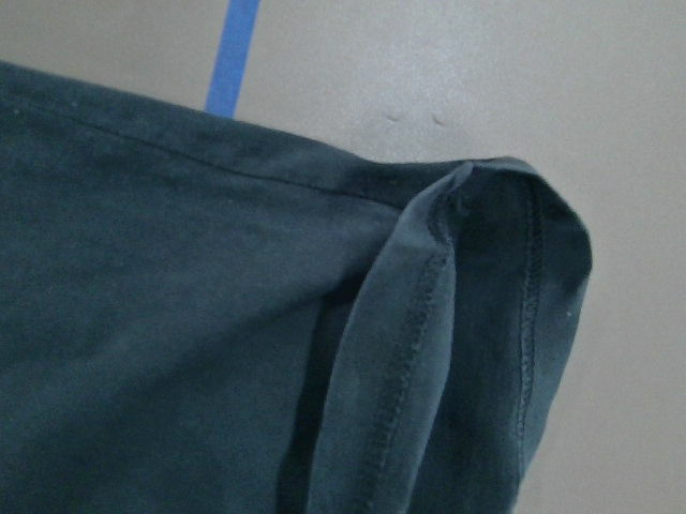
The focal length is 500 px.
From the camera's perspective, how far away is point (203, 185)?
0.501 feet

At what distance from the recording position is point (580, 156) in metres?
0.199

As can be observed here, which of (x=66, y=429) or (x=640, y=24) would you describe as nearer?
(x=66, y=429)

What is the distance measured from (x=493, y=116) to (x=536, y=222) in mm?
55

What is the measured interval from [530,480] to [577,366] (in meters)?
0.046

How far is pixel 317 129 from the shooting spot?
0.563ft

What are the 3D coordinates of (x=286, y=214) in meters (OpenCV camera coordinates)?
(-0.018, -0.013, 0.157)

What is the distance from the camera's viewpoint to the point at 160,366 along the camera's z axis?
14.0 centimetres

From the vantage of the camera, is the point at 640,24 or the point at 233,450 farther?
the point at 640,24

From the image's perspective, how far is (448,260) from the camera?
0.151 m

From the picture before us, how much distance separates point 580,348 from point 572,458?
42mm

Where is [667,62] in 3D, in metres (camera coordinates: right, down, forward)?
(0.141, -0.084, 0.215)

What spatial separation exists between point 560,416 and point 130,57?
197 mm

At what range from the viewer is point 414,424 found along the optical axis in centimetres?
14.4

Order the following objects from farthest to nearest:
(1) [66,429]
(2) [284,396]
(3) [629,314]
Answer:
(3) [629,314] → (2) [284,396] → (1) [66,429]

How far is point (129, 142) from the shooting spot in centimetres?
14.8

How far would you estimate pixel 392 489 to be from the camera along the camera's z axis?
0.141 metres

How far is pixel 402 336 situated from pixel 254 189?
0.212ft

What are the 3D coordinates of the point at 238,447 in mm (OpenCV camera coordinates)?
(-32, 57, 148)

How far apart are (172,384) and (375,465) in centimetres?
6.3

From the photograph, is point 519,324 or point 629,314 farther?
point 629,314

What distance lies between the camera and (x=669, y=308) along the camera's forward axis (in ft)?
0.671

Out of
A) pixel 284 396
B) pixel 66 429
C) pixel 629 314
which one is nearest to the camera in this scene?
pixel 66 429
